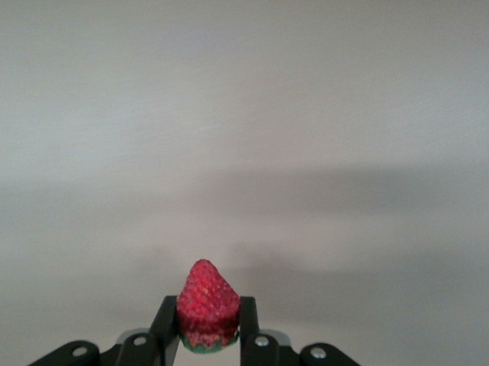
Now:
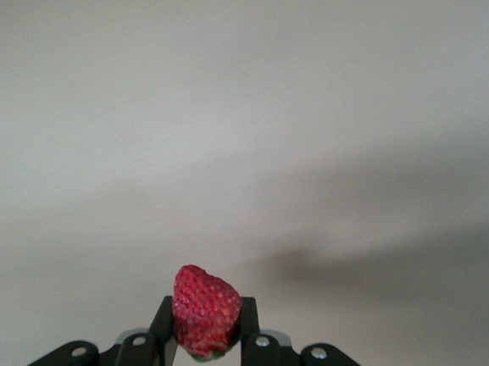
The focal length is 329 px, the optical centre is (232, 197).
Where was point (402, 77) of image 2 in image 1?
[52, 230]
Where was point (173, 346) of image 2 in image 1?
on the gripper
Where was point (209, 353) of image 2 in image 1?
moved
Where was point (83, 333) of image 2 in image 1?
out of view
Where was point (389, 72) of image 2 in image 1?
[42, 222]
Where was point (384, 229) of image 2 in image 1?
[24, 351]
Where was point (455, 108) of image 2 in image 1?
[89, 266]
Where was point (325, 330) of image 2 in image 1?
out of view
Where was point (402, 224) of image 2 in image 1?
[39, 350]
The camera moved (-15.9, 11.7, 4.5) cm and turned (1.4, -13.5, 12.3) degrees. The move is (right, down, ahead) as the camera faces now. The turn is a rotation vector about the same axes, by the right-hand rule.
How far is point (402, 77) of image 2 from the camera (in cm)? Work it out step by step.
Same point in image 1: (52, 230)
Lens distortion: small
With the camera's turn undone = (52, 230) rotated by (-1.4, 13.5, -12.3) degrees = (152, 261)
Shift in x = 152 − 402 = -250 px
Pixels from centre = 152 − 232 = -80 px
Depth = (focal length × move right − pixels from centre × move ahead) ÷ shift = (329 × (-15.9) − (-80) × 4.5) ÷ (-250) = (-5231.1 − (-360)) ÷ (-250) = -4871.1 ÷ (-250) = 19.5 cm
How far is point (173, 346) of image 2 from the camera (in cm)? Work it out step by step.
Same point in image 1: it moves with the camera, so can't triangulate
Depth ≈ 14.4 cm
